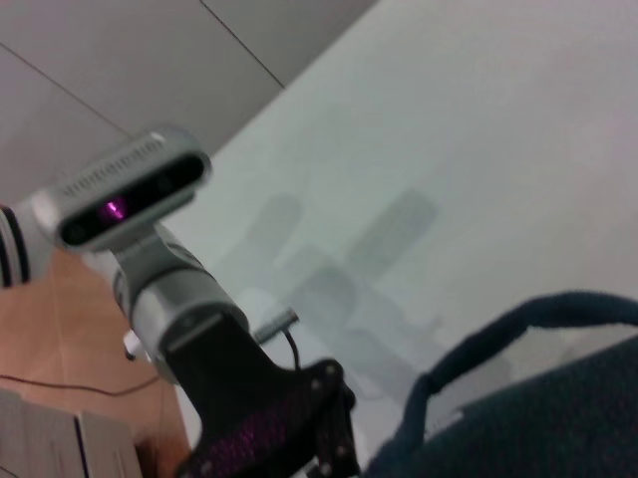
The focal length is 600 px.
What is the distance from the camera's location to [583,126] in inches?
19.22

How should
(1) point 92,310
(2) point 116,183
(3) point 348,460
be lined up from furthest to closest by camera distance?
(1) point 92,310
(2) point 116,183
(3) point 348,460

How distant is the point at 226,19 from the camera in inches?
49.76

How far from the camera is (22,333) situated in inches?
91.50

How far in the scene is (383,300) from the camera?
512 millimetres

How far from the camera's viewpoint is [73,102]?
1264 millimetres

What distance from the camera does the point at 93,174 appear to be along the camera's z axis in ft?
1.044

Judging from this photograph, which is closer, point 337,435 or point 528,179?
point 337,435

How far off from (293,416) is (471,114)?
392 mm

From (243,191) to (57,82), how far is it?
2.421 feet

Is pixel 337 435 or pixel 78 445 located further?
pixel 78 445

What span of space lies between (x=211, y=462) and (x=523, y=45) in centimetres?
48.1

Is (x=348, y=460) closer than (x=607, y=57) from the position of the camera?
Yes

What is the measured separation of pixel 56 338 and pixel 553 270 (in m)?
2.092

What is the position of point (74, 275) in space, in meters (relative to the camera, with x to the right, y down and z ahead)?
(-0.957, 0.125, 2.318)

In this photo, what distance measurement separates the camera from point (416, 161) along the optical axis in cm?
57.0

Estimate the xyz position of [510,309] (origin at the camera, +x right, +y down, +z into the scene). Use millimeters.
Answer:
(134, 48, 438)

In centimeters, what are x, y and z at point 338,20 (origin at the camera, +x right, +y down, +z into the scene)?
(2.9, -50.1, 136.6)

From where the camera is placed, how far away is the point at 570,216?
45.6 cm

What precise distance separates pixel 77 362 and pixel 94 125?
3.329 feet

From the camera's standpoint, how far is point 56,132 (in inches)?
51.34

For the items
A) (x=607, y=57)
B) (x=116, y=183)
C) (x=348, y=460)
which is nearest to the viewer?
(x=348, y=460)

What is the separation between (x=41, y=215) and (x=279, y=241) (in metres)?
0.324
